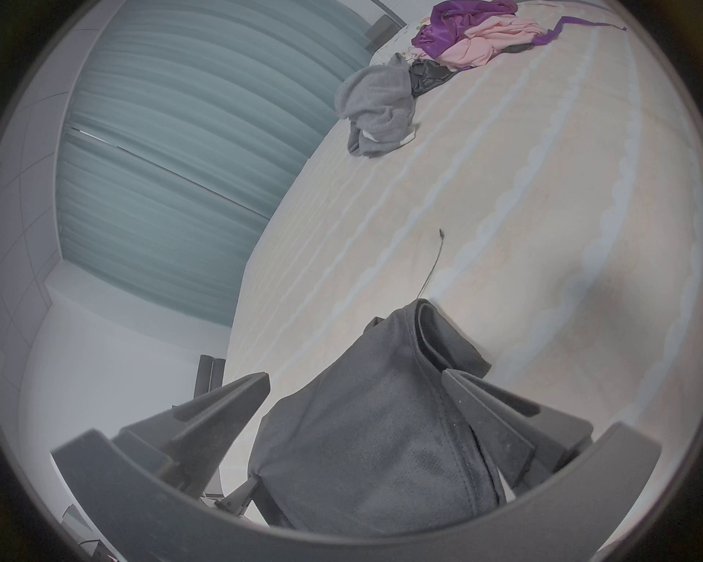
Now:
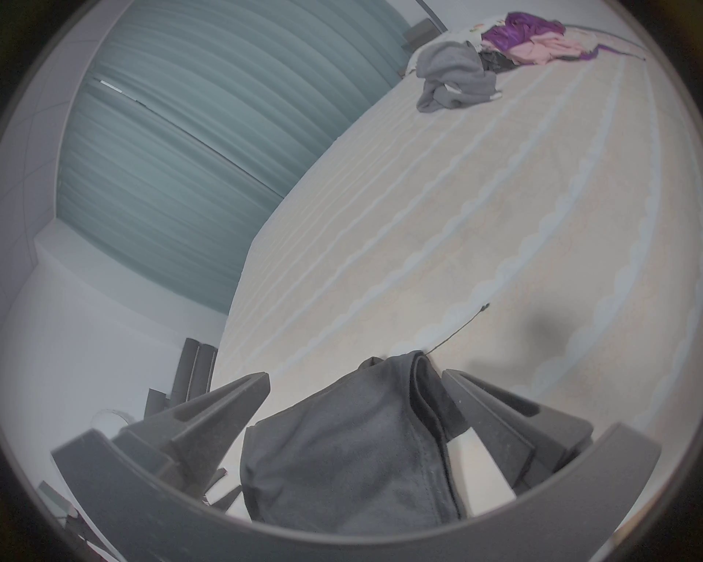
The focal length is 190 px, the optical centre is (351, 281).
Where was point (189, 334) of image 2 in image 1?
[202, 351]
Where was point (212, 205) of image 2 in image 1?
[206, 233]
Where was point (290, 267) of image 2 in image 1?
[259, 315]
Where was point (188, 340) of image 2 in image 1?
[202, 357]
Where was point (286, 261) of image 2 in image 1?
[257, 306]
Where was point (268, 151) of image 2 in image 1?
[248, 177]
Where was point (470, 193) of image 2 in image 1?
[341, 293]
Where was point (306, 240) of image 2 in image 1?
[268, 292]
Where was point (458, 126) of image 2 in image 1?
[364, 187]
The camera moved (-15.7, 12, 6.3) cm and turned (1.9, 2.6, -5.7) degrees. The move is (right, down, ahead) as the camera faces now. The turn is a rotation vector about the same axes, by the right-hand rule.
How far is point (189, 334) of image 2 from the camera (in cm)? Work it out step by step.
Same point in image 1: (202, 351)
Lens distortion: too large to triangulate
Depth by eye ≈ 161.3 cm
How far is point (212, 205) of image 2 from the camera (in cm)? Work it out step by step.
Same point in image 1: (206, 233)
Lens distortion: too large to triangulate
Depth by eye ≈ 129.7 cm
